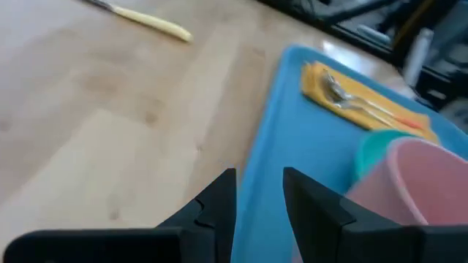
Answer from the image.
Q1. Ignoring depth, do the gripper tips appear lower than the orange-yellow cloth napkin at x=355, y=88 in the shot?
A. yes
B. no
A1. A

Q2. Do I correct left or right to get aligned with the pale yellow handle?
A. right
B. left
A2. B

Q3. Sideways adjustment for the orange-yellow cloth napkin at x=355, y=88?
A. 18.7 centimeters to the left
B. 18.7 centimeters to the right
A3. B

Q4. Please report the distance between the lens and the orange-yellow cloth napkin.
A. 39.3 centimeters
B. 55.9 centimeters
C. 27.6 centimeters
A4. A

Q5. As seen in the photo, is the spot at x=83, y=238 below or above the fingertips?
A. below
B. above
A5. A

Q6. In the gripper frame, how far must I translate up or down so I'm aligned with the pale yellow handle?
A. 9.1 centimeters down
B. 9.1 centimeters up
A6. B

